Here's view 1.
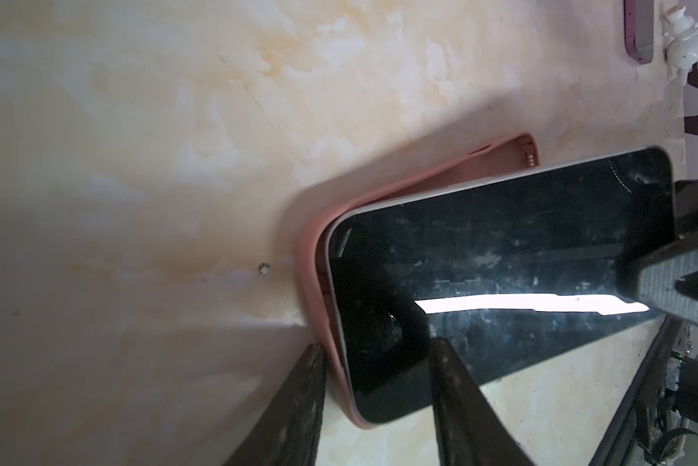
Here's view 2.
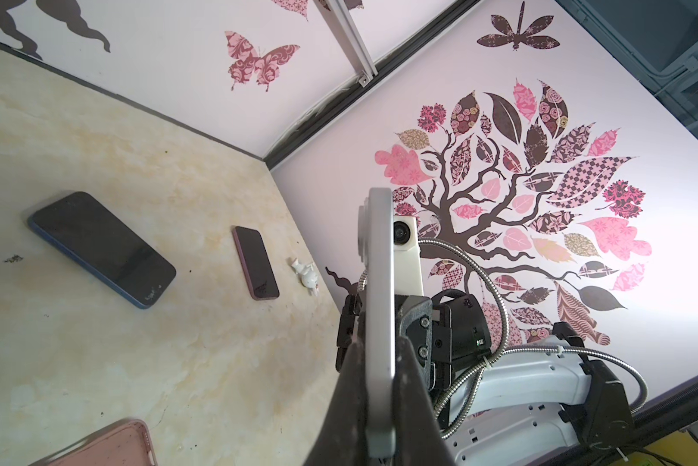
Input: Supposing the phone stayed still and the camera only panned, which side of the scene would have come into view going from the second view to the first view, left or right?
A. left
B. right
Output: A.
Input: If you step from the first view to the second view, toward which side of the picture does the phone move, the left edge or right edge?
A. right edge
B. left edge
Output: B.
